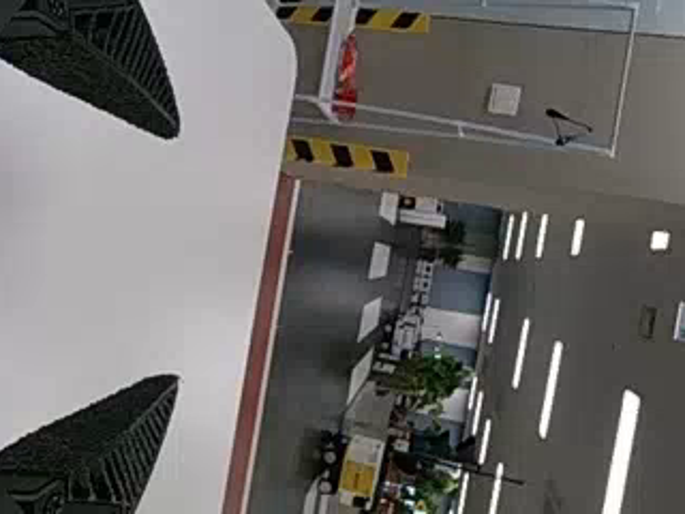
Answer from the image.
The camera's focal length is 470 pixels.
(1) Report the point-to-point distance between pixel 138,345 and pixel 305,170. Use m.
Solution: Roughly 2.19 m in a straight line.
(2) Checking: how far is pixel 219,461 from pixel 345,191? Use m.
Solution: Estimated: 4.14 m.
(3) For my depth test, please say which of pixel 332,412 and pixel 138,345 is the farther object.
Solution: That's pixel 332,412.
(4) Camera distance of pixel 272,54? Use m.
Solution: Maybe 0.52 m.
